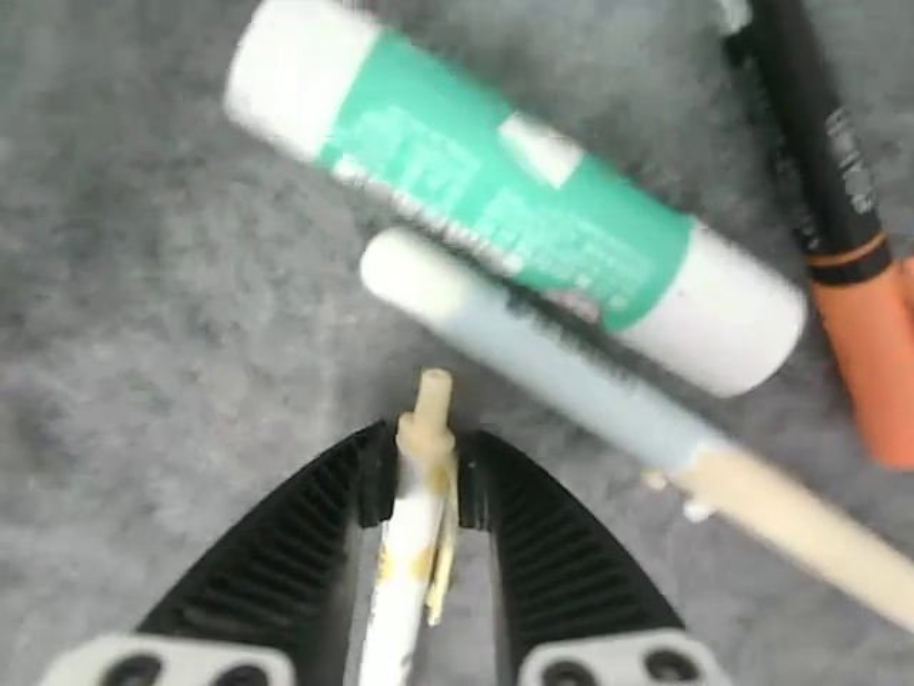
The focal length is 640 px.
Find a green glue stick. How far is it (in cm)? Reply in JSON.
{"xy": [500, 186], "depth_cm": 8.5}
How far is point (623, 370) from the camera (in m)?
0.111
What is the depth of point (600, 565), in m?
0.092
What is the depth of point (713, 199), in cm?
10.0
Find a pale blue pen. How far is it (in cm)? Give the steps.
Pixel: (571, 375)
Opposite edges: (629, 454), (668, 397)
Size in the image = √((668 − 629)² + (454 − 397)²) = 69 px
Real size ≈ 1.2 cm
Distance from the camera = focal length × real size / size in the image = 640 × 1.2 / 69 = 11.1 cm
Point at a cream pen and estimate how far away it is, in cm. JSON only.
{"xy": [407, 572], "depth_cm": 11.8}
